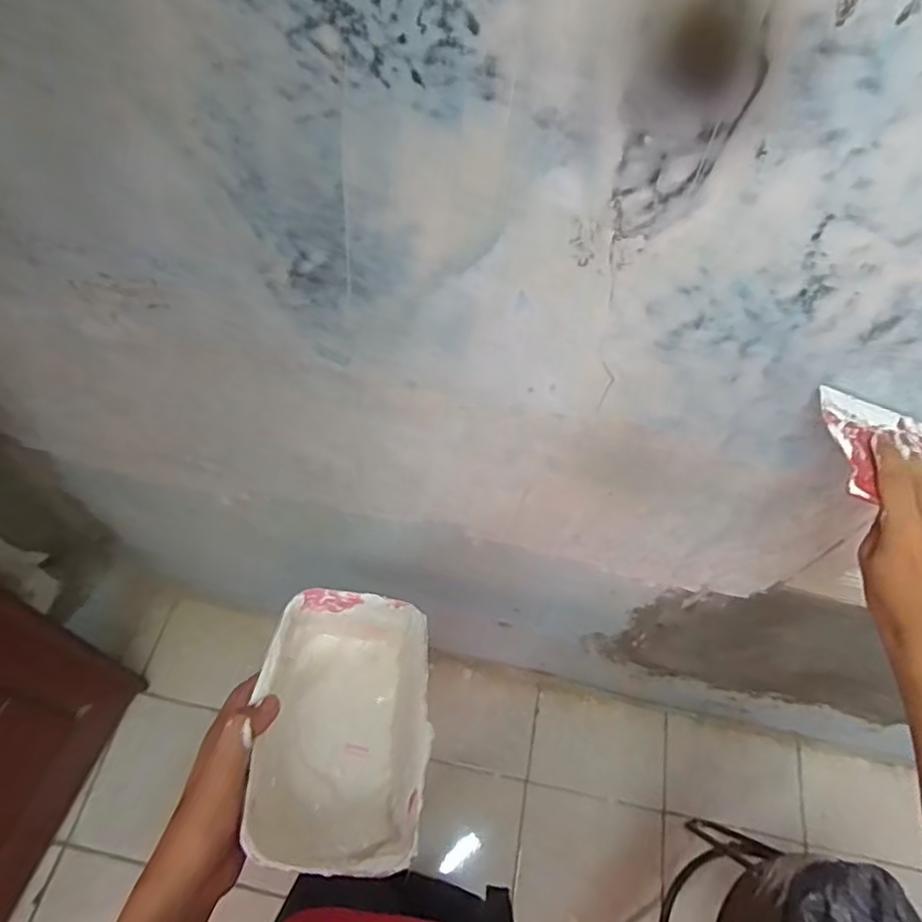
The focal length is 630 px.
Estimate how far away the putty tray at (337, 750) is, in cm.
47.0
